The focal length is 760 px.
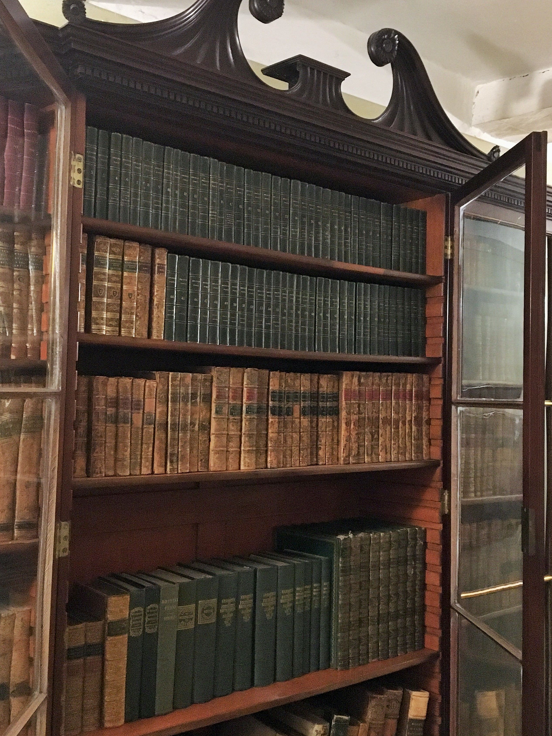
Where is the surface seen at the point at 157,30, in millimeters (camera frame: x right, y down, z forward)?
(-263, -751, 1682)

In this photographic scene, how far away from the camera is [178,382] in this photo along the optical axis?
1821mm

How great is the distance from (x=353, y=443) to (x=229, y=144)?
0.88 m

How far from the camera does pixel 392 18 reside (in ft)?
8.02

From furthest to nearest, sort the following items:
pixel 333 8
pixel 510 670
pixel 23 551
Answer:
1. pixel 333 8
2. pixel 510 670
3. pixel 23 551

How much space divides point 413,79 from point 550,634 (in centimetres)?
196

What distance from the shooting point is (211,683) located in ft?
6.16

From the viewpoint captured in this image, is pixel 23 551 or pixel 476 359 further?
pixel 476 359

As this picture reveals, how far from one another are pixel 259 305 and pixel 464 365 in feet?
2.30

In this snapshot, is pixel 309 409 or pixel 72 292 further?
pixel 309 409

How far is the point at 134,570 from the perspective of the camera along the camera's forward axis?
2.05m

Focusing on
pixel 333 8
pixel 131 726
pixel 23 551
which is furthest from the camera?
pixel 333 8

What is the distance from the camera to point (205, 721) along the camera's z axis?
1.77m

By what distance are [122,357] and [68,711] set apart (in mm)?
850

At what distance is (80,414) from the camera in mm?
1664

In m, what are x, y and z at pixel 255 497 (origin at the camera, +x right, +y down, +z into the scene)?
(-0.06, 0.39, 2.31)

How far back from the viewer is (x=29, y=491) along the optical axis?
1425mm

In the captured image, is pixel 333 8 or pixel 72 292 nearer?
pixel 72 292

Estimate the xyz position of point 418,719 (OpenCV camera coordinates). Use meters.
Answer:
(0.42, 1.03, 2.24)

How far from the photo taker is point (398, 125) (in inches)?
84.8

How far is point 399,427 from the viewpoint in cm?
227

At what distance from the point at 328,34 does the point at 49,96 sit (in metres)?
1.32

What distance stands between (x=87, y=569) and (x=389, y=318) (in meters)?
1.10
